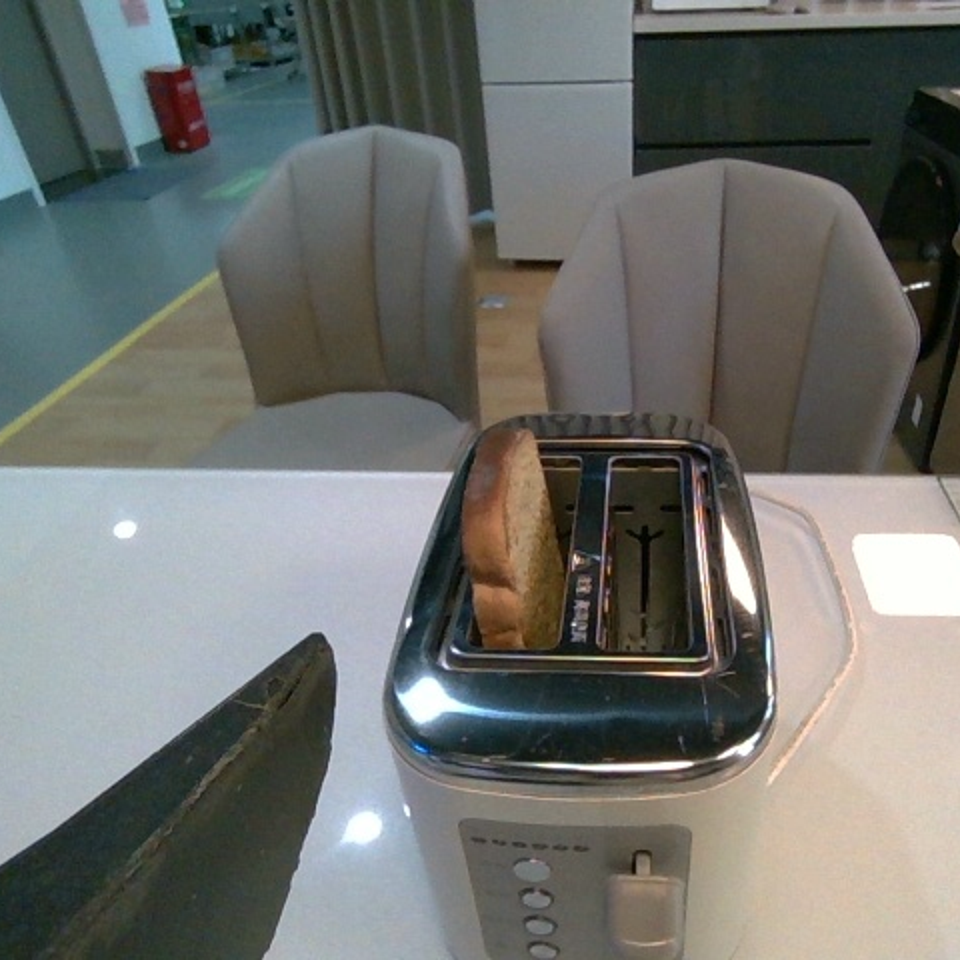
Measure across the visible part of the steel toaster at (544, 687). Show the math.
True size ≈ 14.5 cm
Edges: (387, 687), (773, 687)
Size in the image = 773 - 387 = 386 px
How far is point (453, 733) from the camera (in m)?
0.281
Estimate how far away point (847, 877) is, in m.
0.434
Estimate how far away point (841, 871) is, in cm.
43.7
